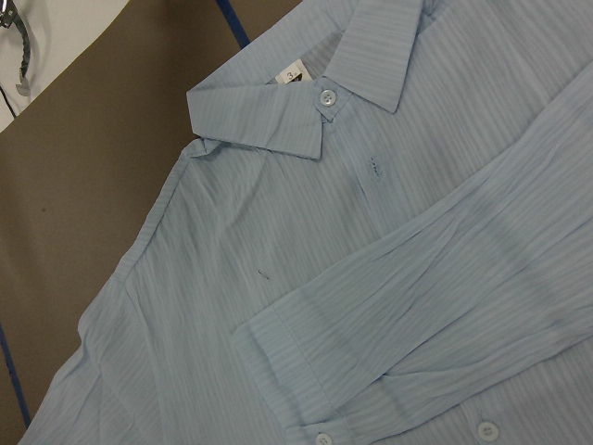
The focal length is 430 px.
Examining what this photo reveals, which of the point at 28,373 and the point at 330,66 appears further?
the point at 28,373

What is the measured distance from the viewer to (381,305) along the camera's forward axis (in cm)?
30.6

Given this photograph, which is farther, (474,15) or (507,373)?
(474,15)

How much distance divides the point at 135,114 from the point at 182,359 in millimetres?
231

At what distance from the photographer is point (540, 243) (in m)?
0.27

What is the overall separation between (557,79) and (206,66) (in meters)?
0.27

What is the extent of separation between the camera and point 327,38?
33.4cm

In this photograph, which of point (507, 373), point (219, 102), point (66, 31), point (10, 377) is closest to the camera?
point (507, 373)

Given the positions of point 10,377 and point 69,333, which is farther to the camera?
point 10,377

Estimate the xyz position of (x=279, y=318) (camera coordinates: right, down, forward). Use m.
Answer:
(-0.014, 0.076, 0.336)

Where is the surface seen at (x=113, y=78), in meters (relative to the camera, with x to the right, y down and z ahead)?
(-0.182, -0.141, 0.423)

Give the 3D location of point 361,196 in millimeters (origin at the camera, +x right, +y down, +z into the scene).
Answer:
(48, -19, 318)

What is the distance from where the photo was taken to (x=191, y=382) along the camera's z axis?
36.6 cm

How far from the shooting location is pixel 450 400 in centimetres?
28.3

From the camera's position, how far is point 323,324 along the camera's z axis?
322 millimetres

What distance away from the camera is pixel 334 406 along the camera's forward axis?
31.3 centimetres

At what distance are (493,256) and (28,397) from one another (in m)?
0.47

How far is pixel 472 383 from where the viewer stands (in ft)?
0.92

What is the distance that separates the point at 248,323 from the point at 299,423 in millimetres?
84

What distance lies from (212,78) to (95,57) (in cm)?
14.8

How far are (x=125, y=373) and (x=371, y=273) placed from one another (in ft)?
0.82

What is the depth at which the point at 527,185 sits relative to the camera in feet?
0.90

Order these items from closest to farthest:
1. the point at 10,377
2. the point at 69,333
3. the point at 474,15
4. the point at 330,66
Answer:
the point at 474,15 → the point at 330,66 → the point at 69,333 → the point at 10,377
